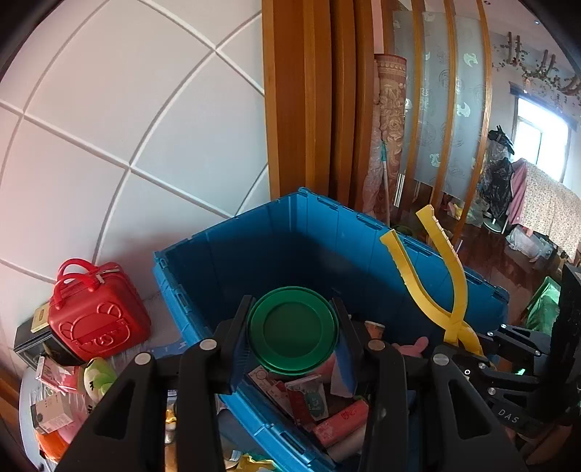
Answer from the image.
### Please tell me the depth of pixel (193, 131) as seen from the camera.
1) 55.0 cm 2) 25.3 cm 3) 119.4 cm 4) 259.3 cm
1)

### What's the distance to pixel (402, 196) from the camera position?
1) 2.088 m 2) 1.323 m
2)

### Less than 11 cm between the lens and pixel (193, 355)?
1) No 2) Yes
2)

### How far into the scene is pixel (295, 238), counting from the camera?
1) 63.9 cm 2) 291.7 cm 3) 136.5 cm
1)

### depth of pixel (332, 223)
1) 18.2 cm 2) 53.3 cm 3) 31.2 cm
2)

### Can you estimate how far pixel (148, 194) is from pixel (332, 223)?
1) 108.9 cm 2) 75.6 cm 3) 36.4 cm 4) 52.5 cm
4)

